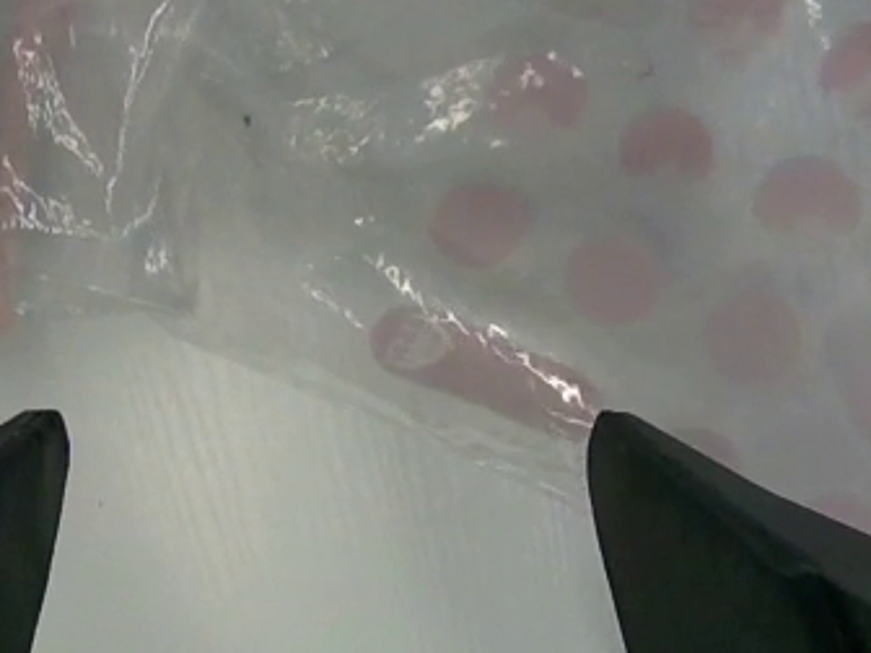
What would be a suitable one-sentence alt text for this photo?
A robot gripper's dark fingers reach toward clear, shiny plastic with pinkish-red dots on a pale surface.
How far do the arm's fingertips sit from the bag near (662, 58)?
~18.0 cm
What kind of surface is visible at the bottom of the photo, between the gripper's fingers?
A plain, pale whitish surface
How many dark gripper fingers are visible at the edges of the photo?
Two
